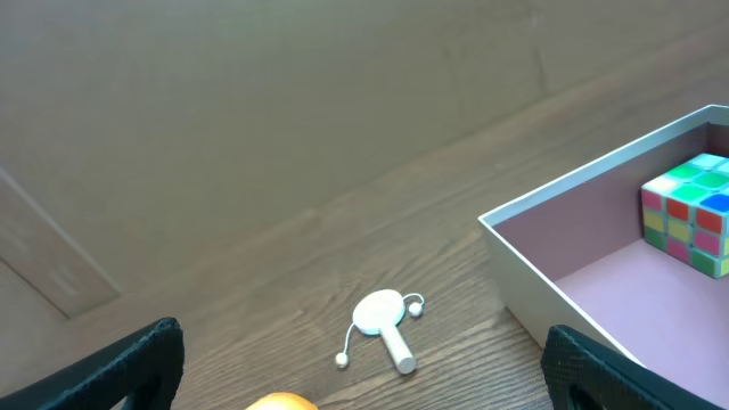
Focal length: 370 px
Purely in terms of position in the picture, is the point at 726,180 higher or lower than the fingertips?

The point at 726,180 is higher in the picture.

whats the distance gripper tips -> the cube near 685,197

Distance is 267 mm.

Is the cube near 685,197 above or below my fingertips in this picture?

In the picture, the cube near 685,197 is above the fingertips.

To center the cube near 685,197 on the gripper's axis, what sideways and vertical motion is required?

Shift 215 mm to the right and 31 mm down.

